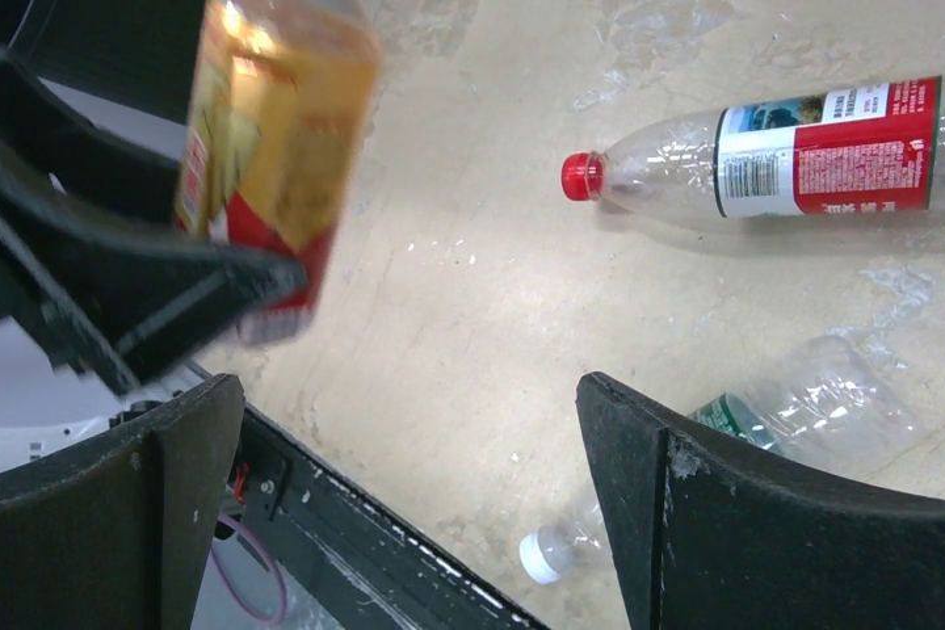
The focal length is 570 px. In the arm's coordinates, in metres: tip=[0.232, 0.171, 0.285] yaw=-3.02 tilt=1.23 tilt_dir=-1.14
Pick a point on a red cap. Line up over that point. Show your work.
Red cap: at (583, 167)
Where the gripper would land: (698, 420)
Error right in the picture: about -0.040 m
Error up in the picture: about 0.164 m
Picture right, in the arm's axes = (cos(yaw), sin(yaw)) = (cos(-3.02), sin(-3.02)) = (-0.993, -0.121)
Picture up, in the arm's axes = (-sin(yaw), cos(yaw)) = (0.121, -0.993)
Move = error right * picture right + error up * picture up = -0.040 * (-0.993, -0.121) + 0.164 * (0.121, -0.993) = (0.060, -0.158) m
Target = tip + move = (0.232, 0.171) + (0.060, -0.158) = (0.292, 0.013) m
Length of the move = sqrt(0.060^2 + (-0.158)^2) = 0.169 m
Lined up before moving (within 0.02 m)? 0.169 >= 0.02, so no
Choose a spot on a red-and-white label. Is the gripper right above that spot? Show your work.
Red-and-white label: at (827, 154)
Where the gripper would land: (698, 420)
Error right in the picture: about 0.089 m
Error up in the picture: about 0.123 m
Picture right, in the arm's axes = (cos(yaw), sin(yaw)) = (cos(-3.02), sin(-3.02)) = (-0.993, -0.121)
Picture up, in the arm's axes = (-sin(yaw), cos(yaw)) = (0.121, -0.993)
Move = error right * picture right + error up * picture up = 0.089 * (-0.993, -0.121) + 0.123 * (0.121, -0.993) = (-0.073, -0.133) m
Target = tip + move = (0.232, 0.171) + (-0.073, -0.133) = (0.159, 0.038) m
Length of the move = sqrt((-0.073)^2 + (-0.133)^2) = 0.152 m
Lined up (within 0.02 m)? 0.152 >= 0.02, so no
